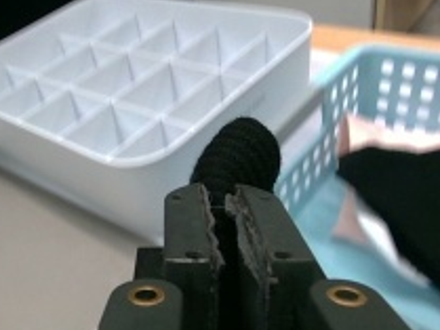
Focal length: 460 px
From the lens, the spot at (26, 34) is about 20.1 in away.
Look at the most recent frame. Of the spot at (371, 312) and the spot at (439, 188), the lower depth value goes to the spot at (371, 312).
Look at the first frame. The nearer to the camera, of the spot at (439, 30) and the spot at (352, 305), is the spot at (352, 305).
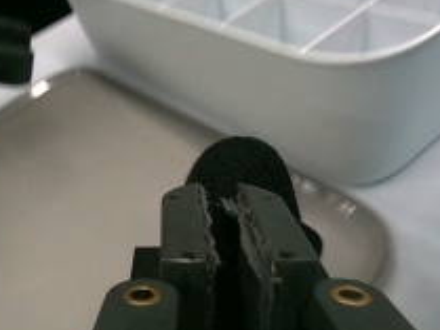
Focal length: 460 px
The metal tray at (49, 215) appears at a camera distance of 10.4 in.
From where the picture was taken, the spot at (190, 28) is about 9.5 in away.
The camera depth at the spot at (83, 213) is 10.3 in.
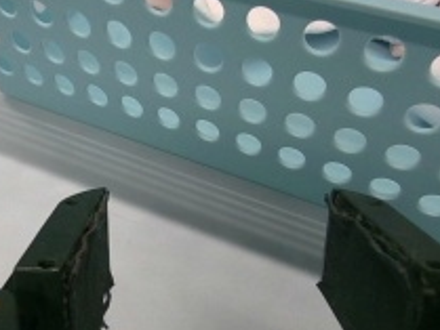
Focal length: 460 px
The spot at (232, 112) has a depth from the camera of 5.8 in.
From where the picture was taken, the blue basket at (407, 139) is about 5.1 in away.
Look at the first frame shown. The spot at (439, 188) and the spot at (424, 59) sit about 4.1 in from each other.
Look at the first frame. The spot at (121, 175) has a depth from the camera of 11.8 in.
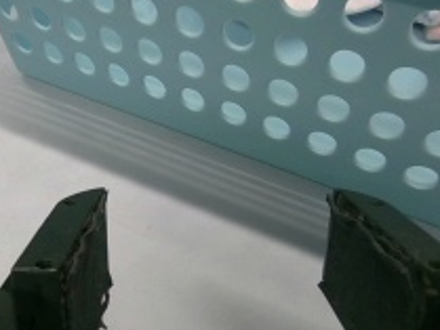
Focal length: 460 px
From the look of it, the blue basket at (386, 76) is 4.7 in from the camera.
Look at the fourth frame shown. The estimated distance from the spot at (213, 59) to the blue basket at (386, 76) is 1.9 in.
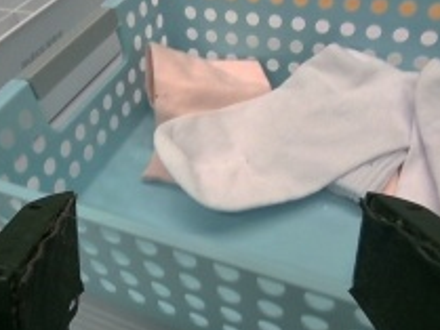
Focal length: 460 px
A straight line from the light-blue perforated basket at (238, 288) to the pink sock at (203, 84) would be 6.5 in long.
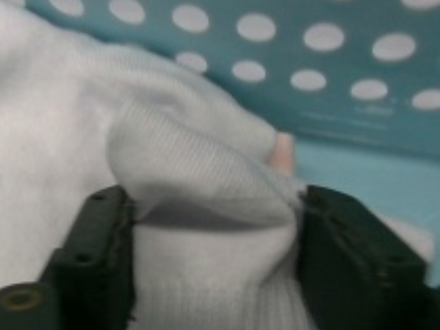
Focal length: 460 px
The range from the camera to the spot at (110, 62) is 3.9 in.
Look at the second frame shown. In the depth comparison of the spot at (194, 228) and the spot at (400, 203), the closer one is the spot at (194, 228).
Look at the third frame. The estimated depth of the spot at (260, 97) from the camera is 5.4 in.
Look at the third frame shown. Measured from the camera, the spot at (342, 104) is 5.1 in away.
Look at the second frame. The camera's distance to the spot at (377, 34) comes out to 10.0 in.
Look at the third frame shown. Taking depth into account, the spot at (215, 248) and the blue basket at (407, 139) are 2.7 in apart.
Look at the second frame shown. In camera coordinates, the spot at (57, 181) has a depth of 11.3 in.
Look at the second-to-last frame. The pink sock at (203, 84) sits 11.4 in from the camera.
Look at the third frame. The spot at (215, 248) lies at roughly 6.1 in from the camera.
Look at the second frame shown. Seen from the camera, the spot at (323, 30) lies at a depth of 11.2 in.
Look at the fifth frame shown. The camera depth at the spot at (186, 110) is 11.1 in.
